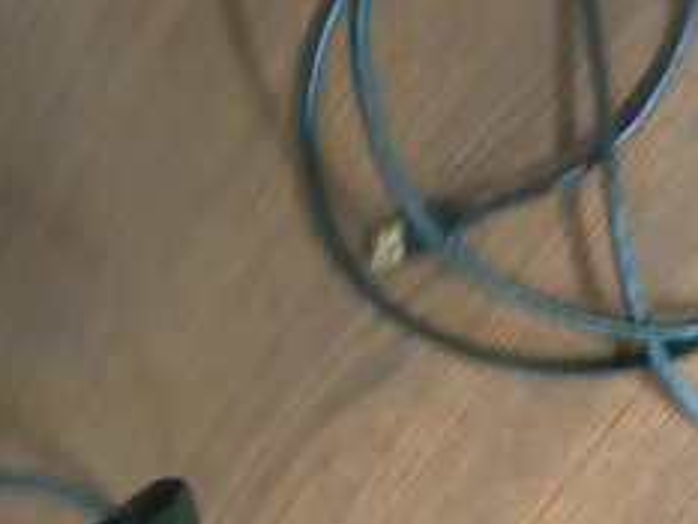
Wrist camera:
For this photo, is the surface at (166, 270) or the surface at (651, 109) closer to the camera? the surface at (651, 109)
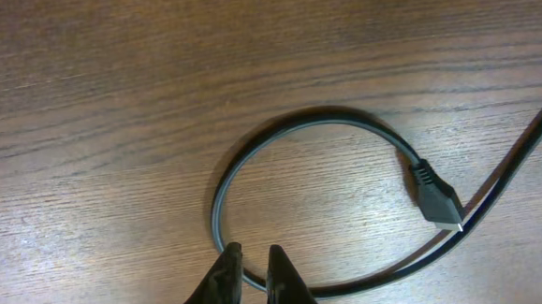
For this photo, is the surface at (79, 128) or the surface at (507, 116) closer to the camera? the surface at (79, 128)
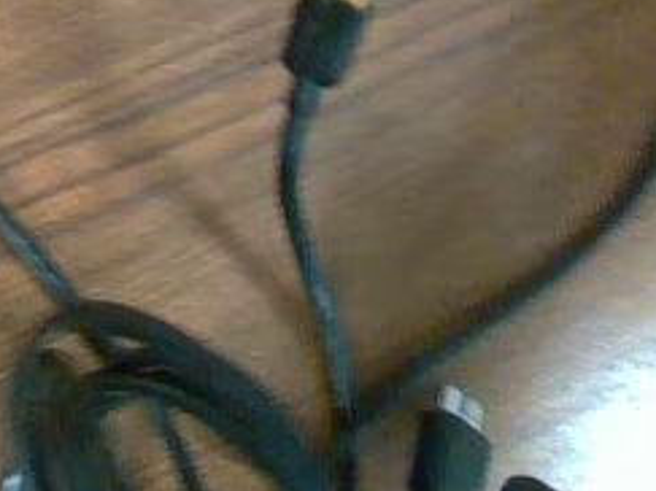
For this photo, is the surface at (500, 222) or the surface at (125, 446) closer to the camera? the surface at (125, 446)
